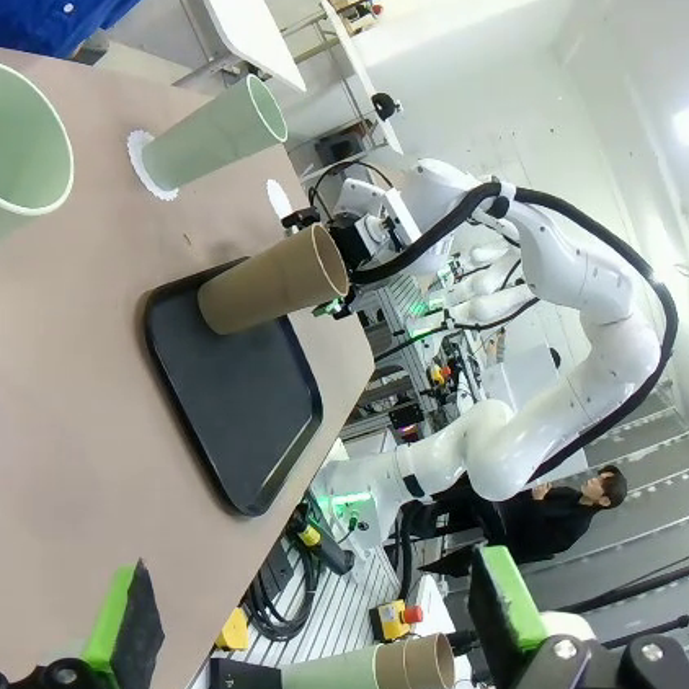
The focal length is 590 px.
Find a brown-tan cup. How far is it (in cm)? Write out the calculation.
Pixel: (299, 275)
Opposite edges: (203, 315), (340, 255)
Size in the image = √((340 − 203)² + (315 − 255)²) = 150 px
Actual size ≈ 16.8 cm
Depth = focal length × actual size / size in the image = 590 × 16.8 / 150 = 66.1 cm
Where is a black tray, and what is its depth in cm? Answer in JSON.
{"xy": [245, 392], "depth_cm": 69.2}
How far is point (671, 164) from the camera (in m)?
3.531
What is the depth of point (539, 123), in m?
4.334
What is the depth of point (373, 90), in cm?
396.6
